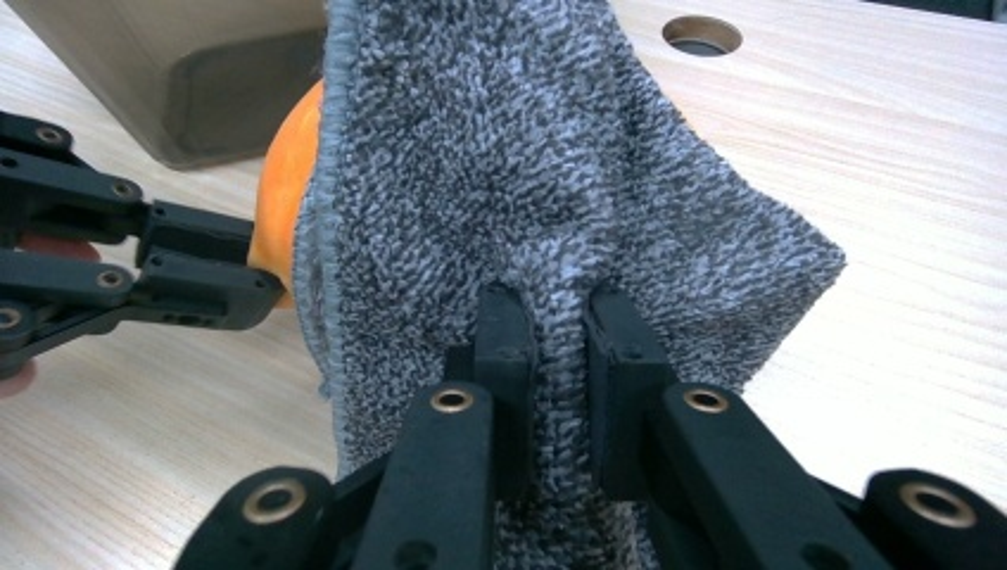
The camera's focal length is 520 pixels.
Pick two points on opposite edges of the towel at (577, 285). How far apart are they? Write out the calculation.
Real size ≈ 11.0 cm
Endpoints: (295, 285), (830, 285)
Size in pixels = 830 − 295 = 535 px
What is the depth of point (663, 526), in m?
0.070
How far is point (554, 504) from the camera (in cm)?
8.7
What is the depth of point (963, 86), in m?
0.291
